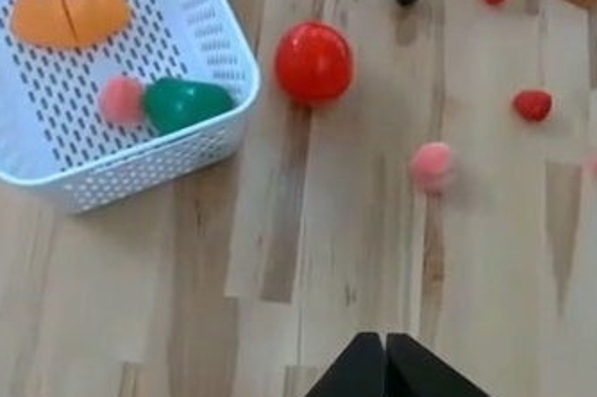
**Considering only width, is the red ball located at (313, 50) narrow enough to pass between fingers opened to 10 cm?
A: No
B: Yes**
B: Yes

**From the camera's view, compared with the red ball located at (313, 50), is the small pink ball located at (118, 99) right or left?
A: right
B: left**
B: left

